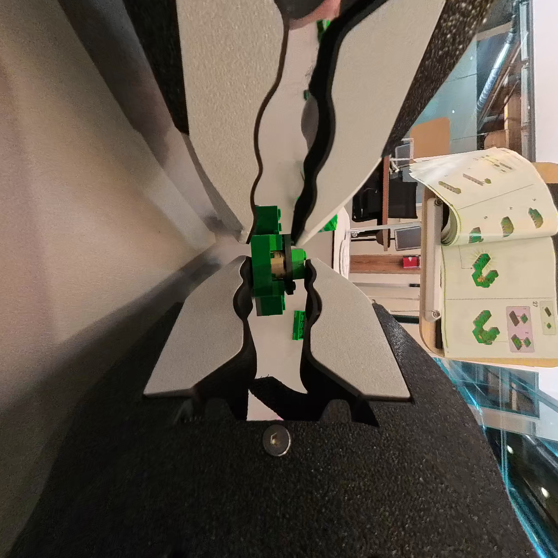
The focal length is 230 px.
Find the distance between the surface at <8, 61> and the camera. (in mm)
62
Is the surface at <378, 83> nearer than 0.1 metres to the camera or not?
Yep.
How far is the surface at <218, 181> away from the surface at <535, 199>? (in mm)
511
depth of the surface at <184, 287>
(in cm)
11.8
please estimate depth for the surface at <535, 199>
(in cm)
36.4
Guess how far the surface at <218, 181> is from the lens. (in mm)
87
